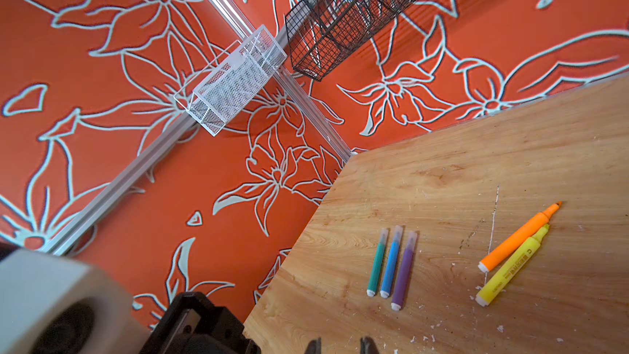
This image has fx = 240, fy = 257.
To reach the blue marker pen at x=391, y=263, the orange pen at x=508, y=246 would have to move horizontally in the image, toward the left.
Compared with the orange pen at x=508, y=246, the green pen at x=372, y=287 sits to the left in the photo.
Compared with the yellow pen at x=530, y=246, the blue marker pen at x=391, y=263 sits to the left in the photo.
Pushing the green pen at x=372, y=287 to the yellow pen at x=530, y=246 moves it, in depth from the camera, closer
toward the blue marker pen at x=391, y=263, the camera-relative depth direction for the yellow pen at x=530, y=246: farther
